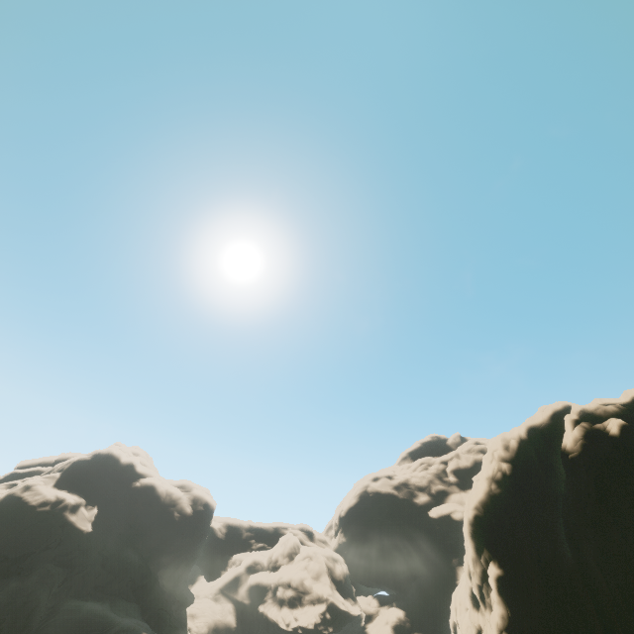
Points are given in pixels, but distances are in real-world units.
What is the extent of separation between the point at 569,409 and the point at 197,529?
72177 mm

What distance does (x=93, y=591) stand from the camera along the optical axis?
50.9 metres

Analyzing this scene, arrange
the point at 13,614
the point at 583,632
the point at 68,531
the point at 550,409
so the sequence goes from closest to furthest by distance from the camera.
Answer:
the point at 583,632 → the point at 550,409 → the point at 13,614 → the point at 68,531

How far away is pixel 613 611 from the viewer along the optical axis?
23.1 meters

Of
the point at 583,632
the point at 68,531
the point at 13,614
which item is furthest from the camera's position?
the point at 68,531

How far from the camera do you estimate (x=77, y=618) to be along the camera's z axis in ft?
146

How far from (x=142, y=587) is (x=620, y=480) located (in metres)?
71.9

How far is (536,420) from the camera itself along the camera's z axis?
98.9 feet

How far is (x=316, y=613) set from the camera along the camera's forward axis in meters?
65.1

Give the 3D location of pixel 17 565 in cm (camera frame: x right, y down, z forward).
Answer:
(-4260, 3528, 4506)

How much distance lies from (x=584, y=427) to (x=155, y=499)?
7650 centimetres

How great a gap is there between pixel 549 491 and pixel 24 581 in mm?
66048

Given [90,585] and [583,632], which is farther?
[90,585]

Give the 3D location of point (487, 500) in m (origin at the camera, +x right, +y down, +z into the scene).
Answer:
(15.87, 17.06, 29.44)

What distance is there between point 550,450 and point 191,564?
71445 millimetres

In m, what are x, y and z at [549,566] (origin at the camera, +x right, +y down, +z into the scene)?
(18.39, 19.72, 25.09)

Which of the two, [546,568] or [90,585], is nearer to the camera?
[546,568]

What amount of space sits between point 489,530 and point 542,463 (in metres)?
7.61

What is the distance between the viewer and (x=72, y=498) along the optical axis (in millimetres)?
53844

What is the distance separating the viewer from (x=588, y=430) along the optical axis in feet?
86.3

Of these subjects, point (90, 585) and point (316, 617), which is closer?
point (90, 585)

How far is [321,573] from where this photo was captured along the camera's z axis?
75.6 m

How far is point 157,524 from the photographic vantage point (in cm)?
6462
